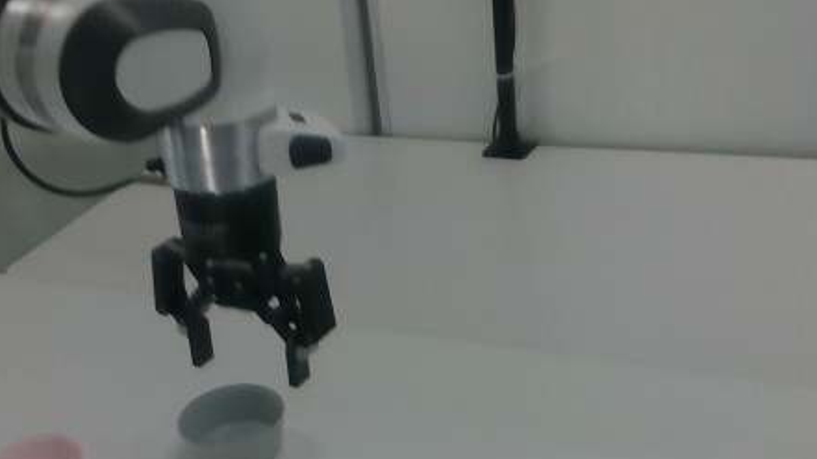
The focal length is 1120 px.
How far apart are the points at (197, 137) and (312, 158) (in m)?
0.09
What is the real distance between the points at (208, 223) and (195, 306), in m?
0.09
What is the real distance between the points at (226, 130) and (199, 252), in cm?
9.8
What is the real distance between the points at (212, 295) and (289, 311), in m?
0.06
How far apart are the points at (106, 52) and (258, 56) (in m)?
0.13
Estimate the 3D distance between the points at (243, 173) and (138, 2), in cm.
14.2
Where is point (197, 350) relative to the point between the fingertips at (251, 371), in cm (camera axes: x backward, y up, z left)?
-0.3, 1.6, 4.3
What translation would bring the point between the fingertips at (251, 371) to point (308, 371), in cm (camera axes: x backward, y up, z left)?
3.0, 0.0, -4.7
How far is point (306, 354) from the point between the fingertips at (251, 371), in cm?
6.0
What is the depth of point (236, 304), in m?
0.85
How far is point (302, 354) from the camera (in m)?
0.85
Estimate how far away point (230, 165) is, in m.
0.77
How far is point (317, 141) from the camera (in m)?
0.79
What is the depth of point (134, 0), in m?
0.67
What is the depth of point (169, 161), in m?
0.78
